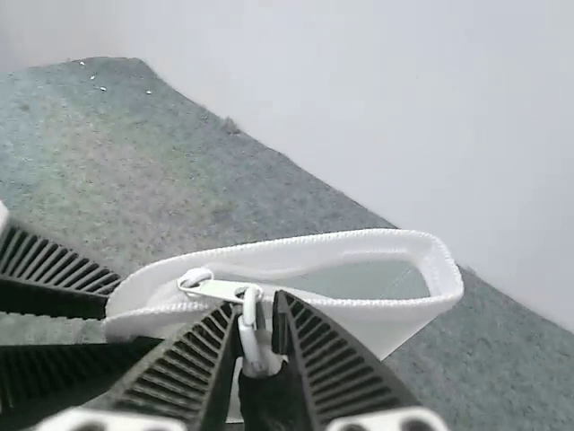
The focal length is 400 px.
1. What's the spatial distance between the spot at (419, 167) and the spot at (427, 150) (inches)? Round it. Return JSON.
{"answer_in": 1}
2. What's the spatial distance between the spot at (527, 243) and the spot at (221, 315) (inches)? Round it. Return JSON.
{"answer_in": 17}
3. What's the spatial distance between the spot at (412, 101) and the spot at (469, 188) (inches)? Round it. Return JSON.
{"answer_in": 5}
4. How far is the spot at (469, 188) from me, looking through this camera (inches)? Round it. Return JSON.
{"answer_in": 18}
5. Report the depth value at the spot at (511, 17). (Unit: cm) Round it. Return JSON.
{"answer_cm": 38}
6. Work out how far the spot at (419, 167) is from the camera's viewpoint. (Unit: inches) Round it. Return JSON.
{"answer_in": 19}
